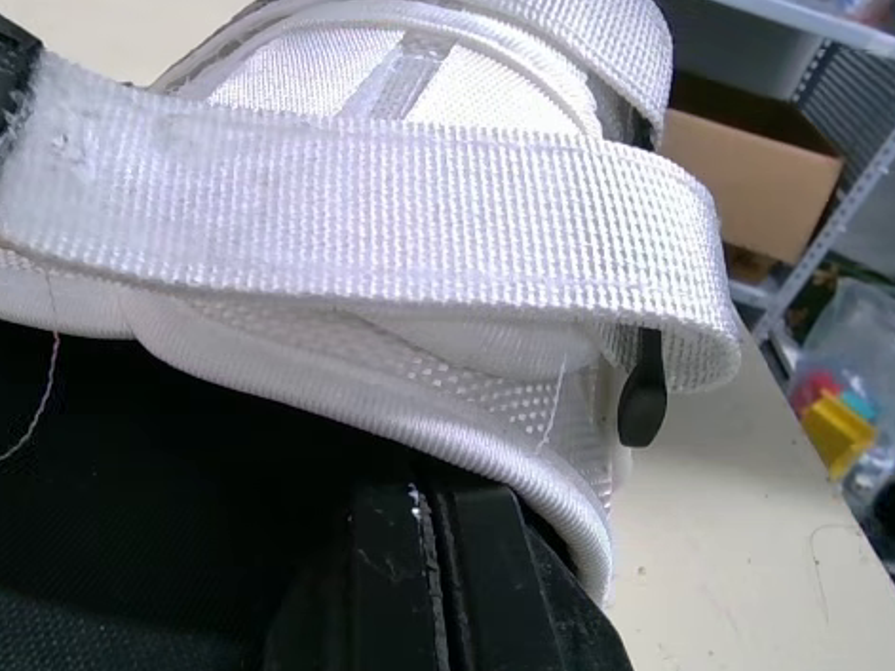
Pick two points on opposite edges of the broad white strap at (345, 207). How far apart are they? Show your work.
Actual size ≈ 7.3 cm
Edge pixels: (3, 141), (725, 282)
Apparent size = √((725 - 3)² + (282 - 141)²) = 736 px
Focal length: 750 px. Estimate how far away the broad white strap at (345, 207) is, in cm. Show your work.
Depth = focal length × actual size / apparent size = 750 × 7.3 / 736 = 7.4 cm
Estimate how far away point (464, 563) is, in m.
0.065
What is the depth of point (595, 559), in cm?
8.9
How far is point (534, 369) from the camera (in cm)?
8.6
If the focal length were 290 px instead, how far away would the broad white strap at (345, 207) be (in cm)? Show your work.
Depth = focal length × actual size / apparent size = 290 × 7.3 / 736 = 2.9 cm
